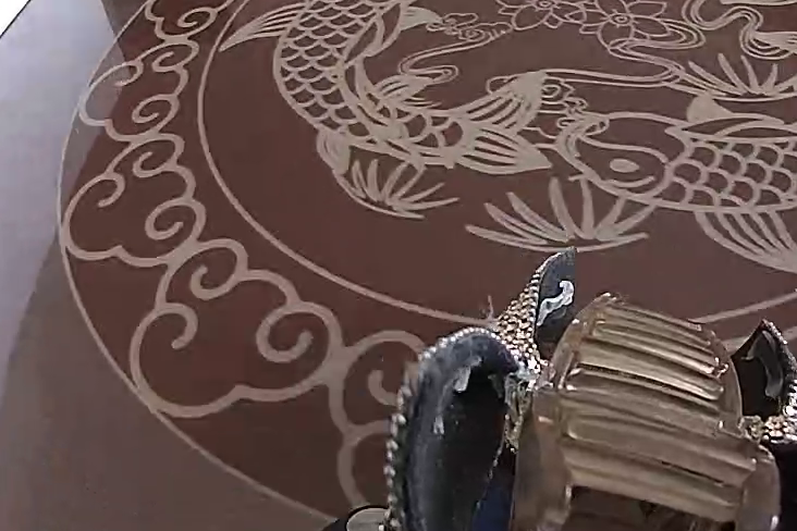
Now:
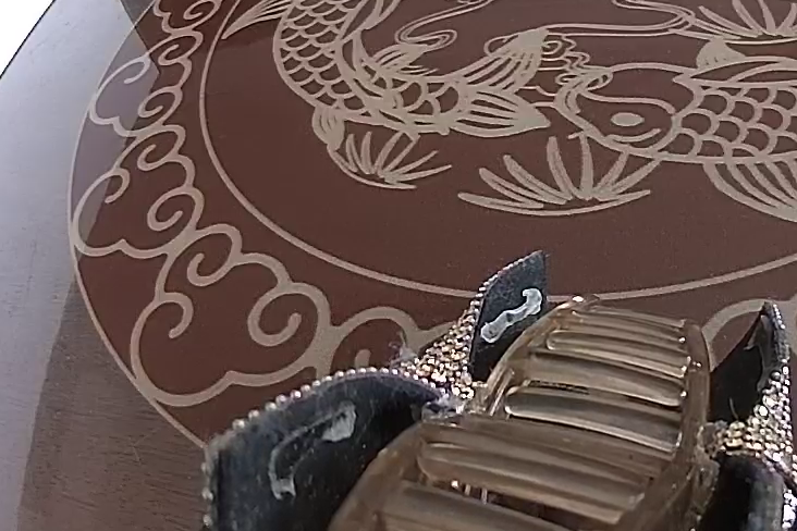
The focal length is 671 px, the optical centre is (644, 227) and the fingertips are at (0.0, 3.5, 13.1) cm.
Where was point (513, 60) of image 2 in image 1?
[514, 100]
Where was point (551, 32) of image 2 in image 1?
[550, 76]
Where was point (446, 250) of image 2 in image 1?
[456, 280]
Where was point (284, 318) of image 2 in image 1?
[294, 336]
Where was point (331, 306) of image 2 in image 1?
[343, 327]
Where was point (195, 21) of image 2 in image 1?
[190, 29]
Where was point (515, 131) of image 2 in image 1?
[518, 169]
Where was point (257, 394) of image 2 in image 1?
[270, 408]
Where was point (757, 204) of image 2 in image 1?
[743, 251]
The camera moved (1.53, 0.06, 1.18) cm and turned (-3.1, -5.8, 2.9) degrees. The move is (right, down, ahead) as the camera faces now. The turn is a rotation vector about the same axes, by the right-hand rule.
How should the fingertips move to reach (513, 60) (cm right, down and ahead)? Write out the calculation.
Same point in image 1: (514, 100)
Lens distortion: small
With the camera's turn undone = (514, 100) rotated by (3.1, 5.8, -2.9) degrees = (575, 69)
Parallax in x = 575 - 513 = 62 px
Pixels from centre = 575 - 644 = -69 px
Depth = (focal length · move right - pixels from centre · move ahead) / parallax = (671 · 1.53 - (-69) · 1.18) / 62 = (1026.63 - (-81.42)) / 62 = 1108.05 / 62 = 17.9 cm
Right of the camera ≈ -3.6 cm
Down from the camera ≈ -4.6 cm
Offset = (right, down, depth) - fingertips = (-3.6, -4.6, 17.9) - (0.0, 3.5, 13.1) = (-3.6, -8.1, 4.8) cm
Between the fingers? no
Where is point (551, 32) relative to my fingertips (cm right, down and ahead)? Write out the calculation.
Same point in image 1: (550, 76)
Lens distortion: small
With the camera's turn undone = (550, 76) rotated by (3.1, 5.8, -2.9) degrees = (609, 42)
Parallax in x = 609 - 551 = 58 px
Pixels from centre = 609 - 644 = -35 px
Depth = (focal length · move right - pixels from centre · move ahead) / parallax = (671 · 1.53 - (-35) · 1.18) / 58 = (1026.63 - (-41.3)) / 58 = 1067.93 / 58 = 18.4 cm
Right of the camera ≈ -2.6 cm
Down from the camera ≈ -5.6 cm
Offset = (right, down, depth) - fingertips = (-2.6, -5.6, 18.4) - (0.0, 3.5, 13.1) = (-2.6, -9.1, 5.3) cm
Between the fingers? no
